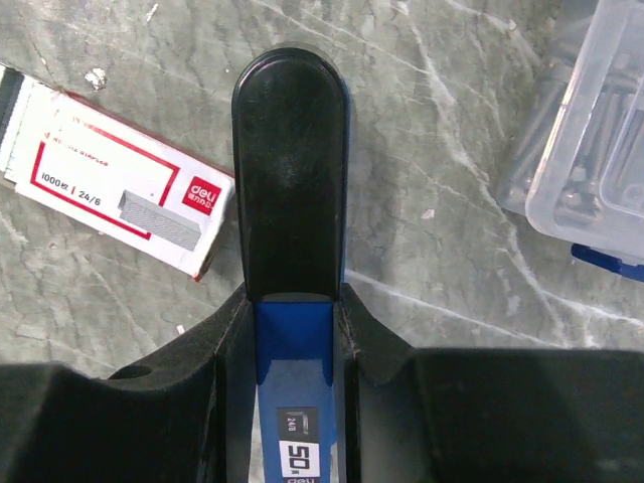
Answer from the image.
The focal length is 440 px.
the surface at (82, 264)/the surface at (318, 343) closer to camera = surface at (318, 343)
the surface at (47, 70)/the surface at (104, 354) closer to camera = surface at (47, 70)
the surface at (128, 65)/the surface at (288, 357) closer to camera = surface at (288, 357)
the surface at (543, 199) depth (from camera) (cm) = 13.4
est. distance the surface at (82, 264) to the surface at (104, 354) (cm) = 3.8
